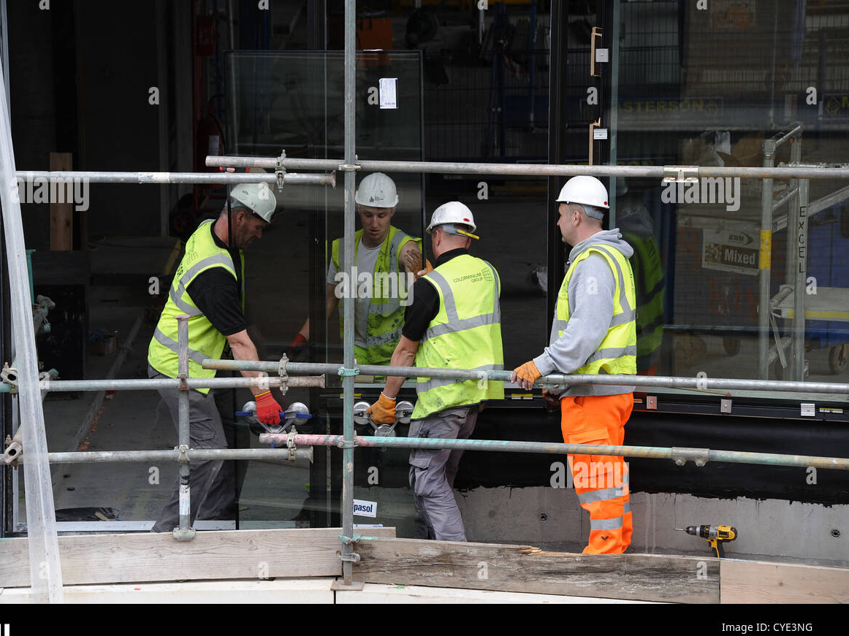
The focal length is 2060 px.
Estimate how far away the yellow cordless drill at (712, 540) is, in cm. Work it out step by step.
Opposite edges: (680, 528), (722, 557)
Physical size: about 30.4 cm
Size in the image = sqrt((722 - 680)^2 + (557 - 528)^2) = 51 px
Distance = focal length * physical size / size in the image = 2060 * 30.4 / 51 = 1227.9 cm
